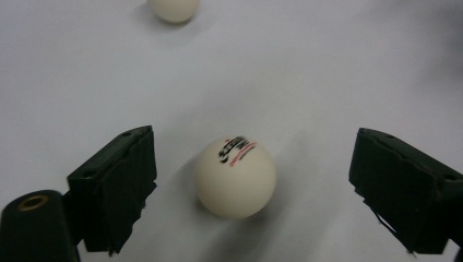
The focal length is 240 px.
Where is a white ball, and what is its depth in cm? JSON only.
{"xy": [235, 171], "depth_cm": 10.0}
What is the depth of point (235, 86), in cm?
16.8
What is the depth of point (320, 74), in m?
0.180
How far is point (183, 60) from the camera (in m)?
0.174
